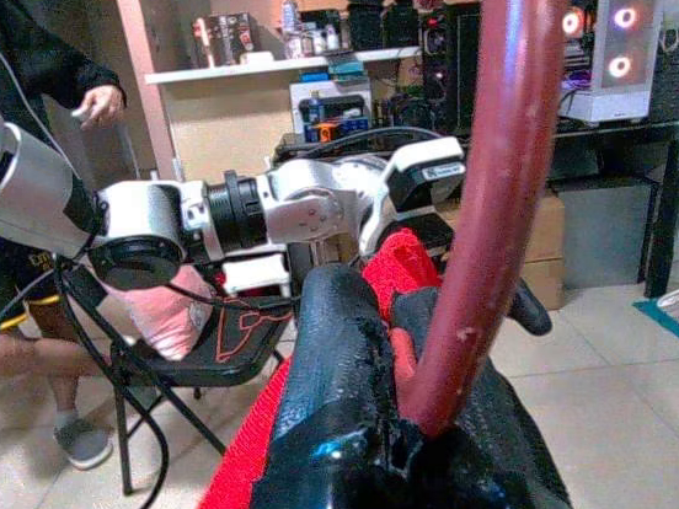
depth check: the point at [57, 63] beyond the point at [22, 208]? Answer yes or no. Yes
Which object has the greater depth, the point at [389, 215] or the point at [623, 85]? The point at [623, 85]
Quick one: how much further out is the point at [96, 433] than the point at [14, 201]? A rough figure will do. About 98 cm
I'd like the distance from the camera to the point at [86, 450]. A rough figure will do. About 124 cm
